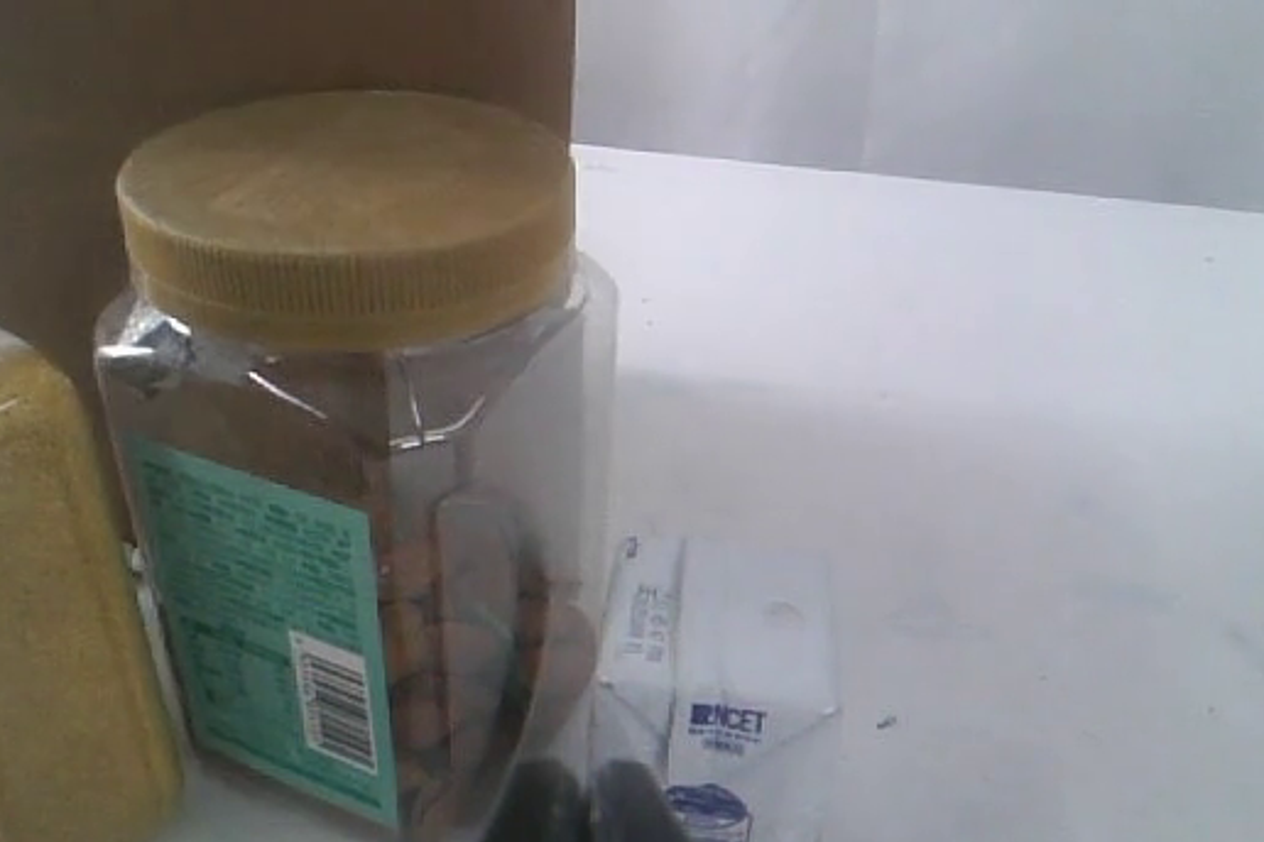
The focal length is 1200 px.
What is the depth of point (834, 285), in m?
0.58
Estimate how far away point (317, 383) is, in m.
0.24
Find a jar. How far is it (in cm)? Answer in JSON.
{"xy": [353, 356], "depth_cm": 24.0}
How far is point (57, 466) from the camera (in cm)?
24.2
